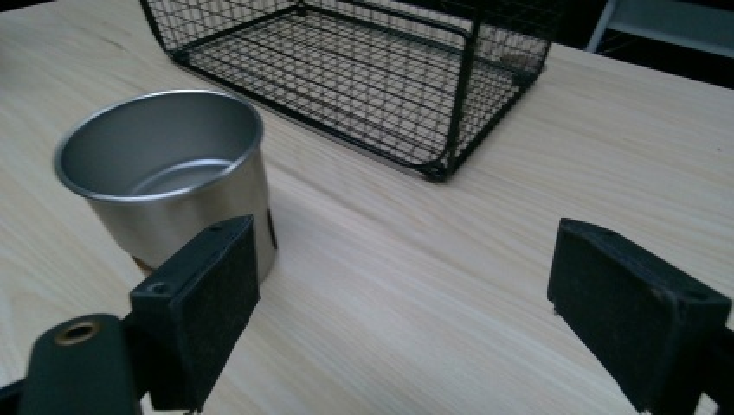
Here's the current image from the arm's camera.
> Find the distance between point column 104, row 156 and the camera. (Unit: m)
About 0.171 metres from the camera.
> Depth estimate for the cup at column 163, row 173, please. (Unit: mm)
It's about 202 millimetres away.
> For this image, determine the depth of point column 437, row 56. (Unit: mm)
412 millimetres.
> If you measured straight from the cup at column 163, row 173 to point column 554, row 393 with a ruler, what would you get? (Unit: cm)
It comes to 22.2 centimetres.
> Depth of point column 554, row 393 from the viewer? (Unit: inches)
6.7 inches, roughly.
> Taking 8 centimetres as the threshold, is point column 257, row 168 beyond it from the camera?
yes
